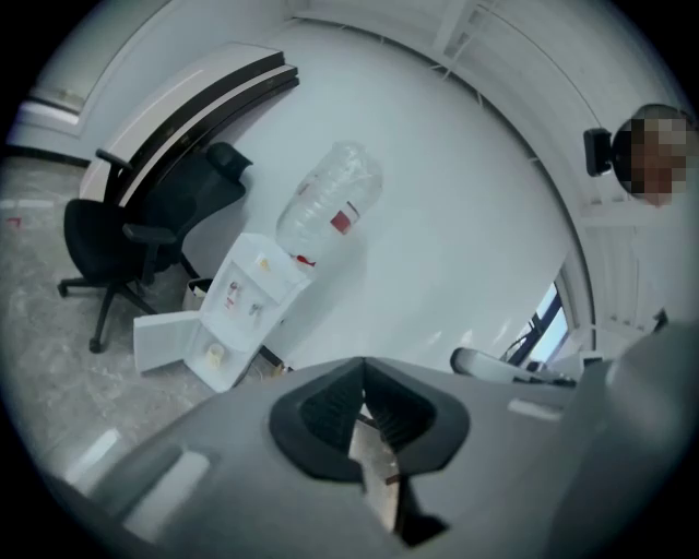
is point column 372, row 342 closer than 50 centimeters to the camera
No
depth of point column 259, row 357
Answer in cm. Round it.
About 100 centimeters from the camera.
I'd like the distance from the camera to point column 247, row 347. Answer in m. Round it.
The depth is 0.56 meters.
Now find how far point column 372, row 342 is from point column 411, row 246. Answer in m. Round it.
Roughly 0.64 meters in a straight line.
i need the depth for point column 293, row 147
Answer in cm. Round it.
85 centimeters or so.
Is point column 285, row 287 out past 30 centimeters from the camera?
Yes
